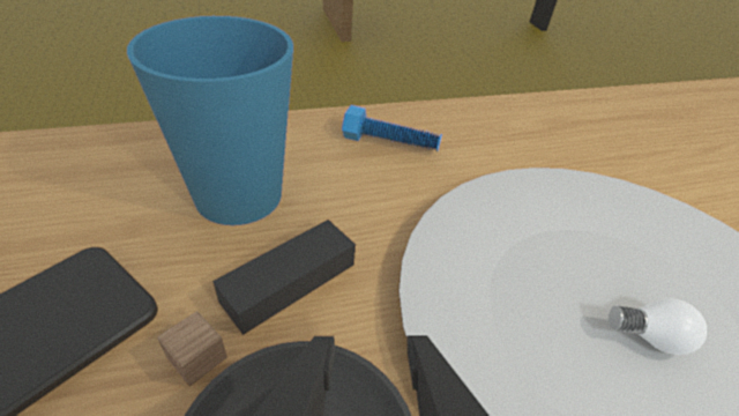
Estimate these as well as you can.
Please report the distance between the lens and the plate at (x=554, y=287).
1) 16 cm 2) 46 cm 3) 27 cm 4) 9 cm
3
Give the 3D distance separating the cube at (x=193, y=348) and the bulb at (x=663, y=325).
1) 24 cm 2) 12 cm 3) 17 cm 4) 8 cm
1
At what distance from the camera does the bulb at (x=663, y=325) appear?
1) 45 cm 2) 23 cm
2
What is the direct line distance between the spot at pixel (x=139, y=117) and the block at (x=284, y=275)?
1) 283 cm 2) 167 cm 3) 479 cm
2
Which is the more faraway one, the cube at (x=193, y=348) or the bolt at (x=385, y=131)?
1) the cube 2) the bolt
2
